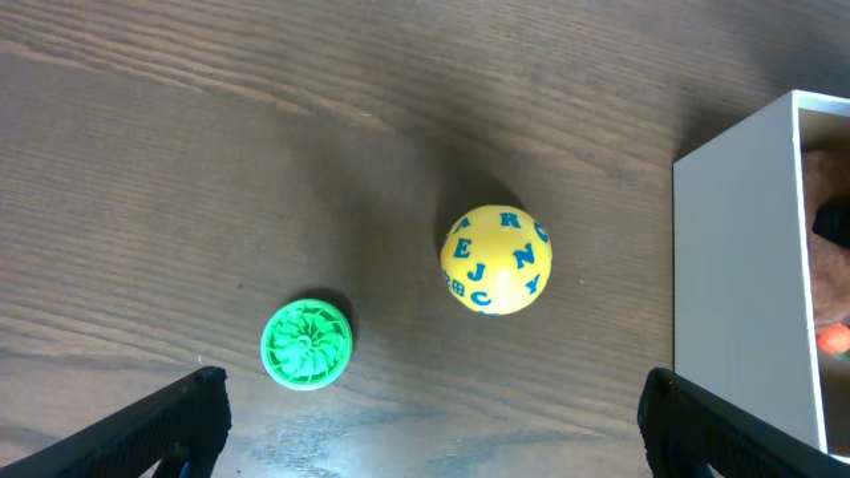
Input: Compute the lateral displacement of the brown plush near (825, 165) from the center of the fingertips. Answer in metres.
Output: 0.232 m right
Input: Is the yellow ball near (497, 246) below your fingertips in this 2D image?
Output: no
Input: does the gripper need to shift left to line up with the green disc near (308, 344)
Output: yes
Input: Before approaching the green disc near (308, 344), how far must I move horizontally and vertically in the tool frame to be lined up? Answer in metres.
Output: 0.068 m left; 0.090 m down
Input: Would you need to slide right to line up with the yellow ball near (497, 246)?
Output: yes
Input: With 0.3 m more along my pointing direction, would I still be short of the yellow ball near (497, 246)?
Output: no
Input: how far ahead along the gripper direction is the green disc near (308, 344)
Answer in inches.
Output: about 4.9 in
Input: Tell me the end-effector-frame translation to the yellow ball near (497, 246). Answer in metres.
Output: 0.038 m right; 0.033 m down; 0.137 m forward
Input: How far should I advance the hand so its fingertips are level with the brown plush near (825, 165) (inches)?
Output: about 6.8 in
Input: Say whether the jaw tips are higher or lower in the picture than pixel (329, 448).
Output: higher
